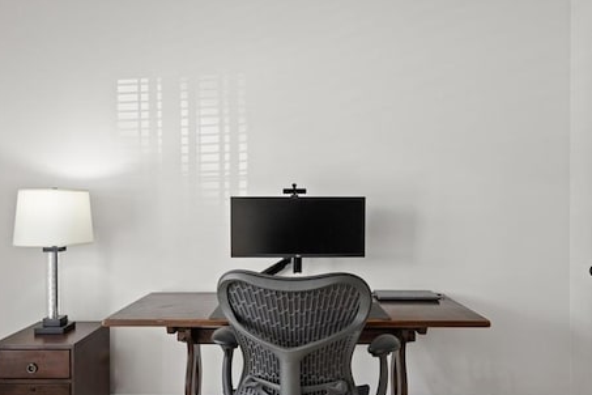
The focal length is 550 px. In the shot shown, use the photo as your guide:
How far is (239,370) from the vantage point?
3171mm

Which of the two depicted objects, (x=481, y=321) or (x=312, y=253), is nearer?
(x=481, y=321)

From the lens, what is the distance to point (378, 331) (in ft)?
8.70

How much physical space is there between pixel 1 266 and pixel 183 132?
136 cm

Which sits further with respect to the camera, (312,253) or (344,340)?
(312,253)

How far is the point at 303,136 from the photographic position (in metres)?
3.23

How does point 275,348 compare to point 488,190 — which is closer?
point 275,348

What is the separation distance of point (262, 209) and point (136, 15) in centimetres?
141

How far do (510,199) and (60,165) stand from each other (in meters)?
2.65

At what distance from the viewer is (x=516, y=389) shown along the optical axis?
328cm

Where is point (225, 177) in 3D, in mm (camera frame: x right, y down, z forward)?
(-418, -119, 3203)

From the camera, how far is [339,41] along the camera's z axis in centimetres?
327

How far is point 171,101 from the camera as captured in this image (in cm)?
321

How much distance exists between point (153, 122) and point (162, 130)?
0.07 m

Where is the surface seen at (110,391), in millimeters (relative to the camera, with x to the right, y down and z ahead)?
(-1105, 1155, 3152)

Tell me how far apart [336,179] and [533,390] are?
169cm

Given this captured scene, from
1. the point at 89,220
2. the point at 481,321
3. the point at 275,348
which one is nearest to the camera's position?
the point at 275,348

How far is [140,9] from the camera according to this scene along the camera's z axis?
3223 millimetres

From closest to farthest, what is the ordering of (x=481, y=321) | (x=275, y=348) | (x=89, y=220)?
(x=275, y=348) → (x=481, y=321) → (x=89, y=220)

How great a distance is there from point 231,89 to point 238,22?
1.31ft

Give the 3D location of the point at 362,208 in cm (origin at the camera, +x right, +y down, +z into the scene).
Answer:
(36, 6, 301)

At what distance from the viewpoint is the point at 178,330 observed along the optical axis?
2.50 metres

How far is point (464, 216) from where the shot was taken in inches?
128
